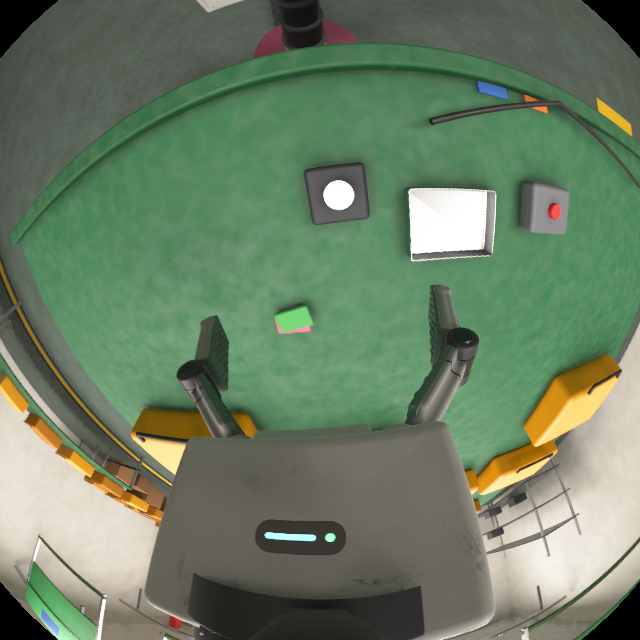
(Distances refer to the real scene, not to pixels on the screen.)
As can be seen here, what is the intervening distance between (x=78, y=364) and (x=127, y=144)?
3321mm

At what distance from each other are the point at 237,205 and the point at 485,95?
25.07 inches

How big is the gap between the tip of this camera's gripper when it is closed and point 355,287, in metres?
0.448

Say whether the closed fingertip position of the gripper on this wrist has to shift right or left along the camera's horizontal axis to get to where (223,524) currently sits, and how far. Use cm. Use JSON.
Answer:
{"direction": "left", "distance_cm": 2.4}

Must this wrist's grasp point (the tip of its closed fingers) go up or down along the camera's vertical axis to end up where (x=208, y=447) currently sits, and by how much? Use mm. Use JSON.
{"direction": "down", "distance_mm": 39}

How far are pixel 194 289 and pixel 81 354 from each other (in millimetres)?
825

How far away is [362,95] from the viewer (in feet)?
1.147

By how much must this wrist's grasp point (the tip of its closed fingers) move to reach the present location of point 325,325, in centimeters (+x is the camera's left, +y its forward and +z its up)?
(-1.3, 49.5, -1.7)

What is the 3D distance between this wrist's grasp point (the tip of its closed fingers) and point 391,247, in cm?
43.9

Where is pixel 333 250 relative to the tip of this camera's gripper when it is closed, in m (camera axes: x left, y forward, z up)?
(-0.028, 0.384, 0.152)

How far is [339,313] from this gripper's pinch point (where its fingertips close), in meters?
0.477

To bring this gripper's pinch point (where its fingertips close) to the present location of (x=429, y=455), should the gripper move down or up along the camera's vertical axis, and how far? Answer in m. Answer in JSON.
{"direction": "down", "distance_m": 0.035}

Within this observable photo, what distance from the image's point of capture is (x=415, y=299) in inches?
23.85

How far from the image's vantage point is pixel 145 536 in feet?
15.117

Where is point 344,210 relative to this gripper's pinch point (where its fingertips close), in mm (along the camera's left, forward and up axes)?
(-47, 301, 214)

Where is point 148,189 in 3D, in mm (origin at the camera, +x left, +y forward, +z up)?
(415, 445, 316)

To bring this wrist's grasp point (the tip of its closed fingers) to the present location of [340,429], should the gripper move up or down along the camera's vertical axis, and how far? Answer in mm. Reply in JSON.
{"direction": "down", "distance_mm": 34}

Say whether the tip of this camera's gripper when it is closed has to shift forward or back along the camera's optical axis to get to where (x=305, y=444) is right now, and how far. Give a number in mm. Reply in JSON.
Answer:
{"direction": "back", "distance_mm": 101}

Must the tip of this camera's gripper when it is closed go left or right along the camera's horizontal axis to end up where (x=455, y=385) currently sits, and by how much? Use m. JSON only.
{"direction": "right", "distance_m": 0.052}

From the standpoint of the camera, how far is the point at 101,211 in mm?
457
